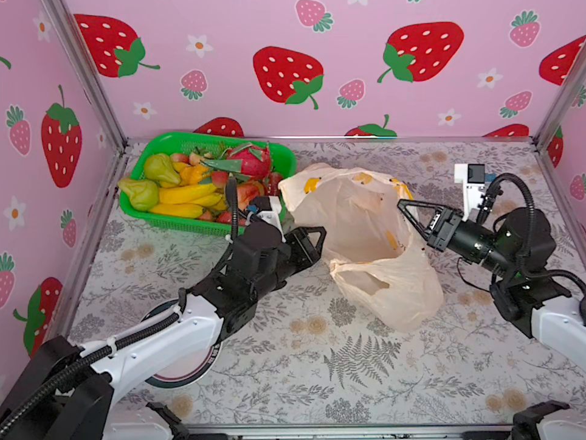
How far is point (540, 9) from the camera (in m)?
0.992
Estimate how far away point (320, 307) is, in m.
0.934
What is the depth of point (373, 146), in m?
1.237
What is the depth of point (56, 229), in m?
0.986
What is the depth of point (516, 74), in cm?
112.4
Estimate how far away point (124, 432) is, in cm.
53.9
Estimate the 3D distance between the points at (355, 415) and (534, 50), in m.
0.907
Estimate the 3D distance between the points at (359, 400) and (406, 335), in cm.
15.8
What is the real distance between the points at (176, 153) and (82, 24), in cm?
35.6
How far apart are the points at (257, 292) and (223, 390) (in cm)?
29.2
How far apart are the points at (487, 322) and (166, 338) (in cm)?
66.7
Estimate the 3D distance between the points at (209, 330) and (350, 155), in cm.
72.8
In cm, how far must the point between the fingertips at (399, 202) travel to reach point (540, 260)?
22.7
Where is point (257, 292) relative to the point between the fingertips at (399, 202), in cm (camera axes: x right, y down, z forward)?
-23.0, 13.1, -8.4
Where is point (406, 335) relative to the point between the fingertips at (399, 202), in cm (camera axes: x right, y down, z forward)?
4.4, 27.4, 14.4
